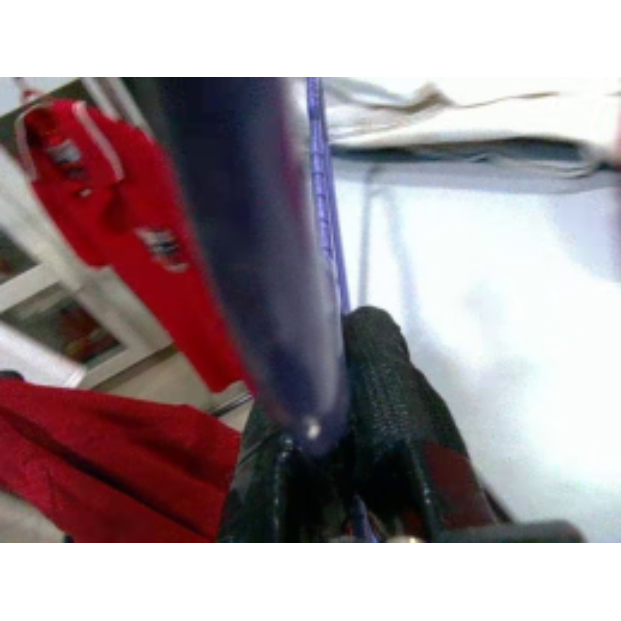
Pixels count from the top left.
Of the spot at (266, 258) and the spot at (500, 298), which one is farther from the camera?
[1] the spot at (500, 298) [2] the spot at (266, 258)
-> 1
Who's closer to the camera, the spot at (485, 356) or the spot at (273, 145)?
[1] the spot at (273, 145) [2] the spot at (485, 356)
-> 1
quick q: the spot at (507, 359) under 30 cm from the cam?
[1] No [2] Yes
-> 2
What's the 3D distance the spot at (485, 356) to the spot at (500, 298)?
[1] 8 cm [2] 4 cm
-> 2
